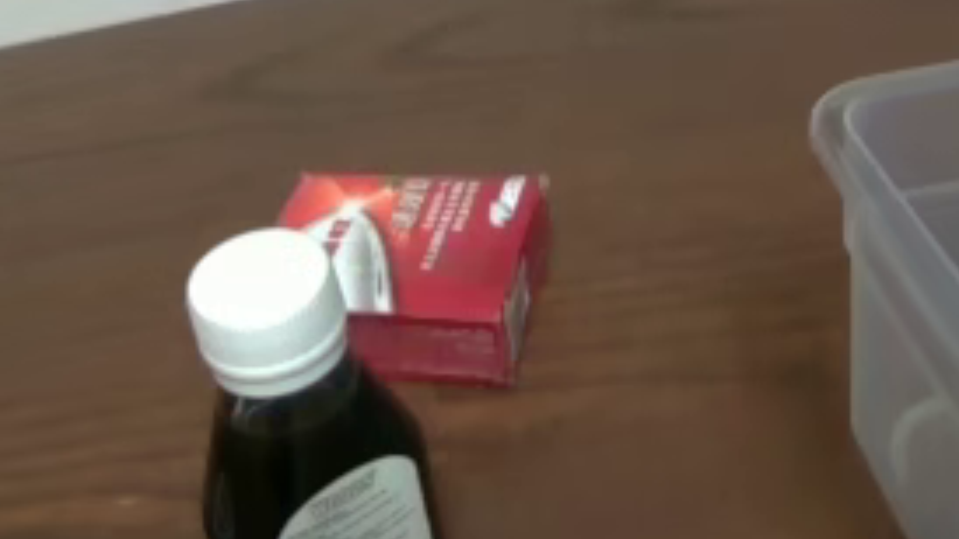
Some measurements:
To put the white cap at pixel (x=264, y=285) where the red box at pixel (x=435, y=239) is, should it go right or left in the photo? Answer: right
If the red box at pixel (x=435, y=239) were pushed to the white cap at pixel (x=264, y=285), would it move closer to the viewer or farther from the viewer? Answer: closer
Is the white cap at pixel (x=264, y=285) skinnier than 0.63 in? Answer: Nope.
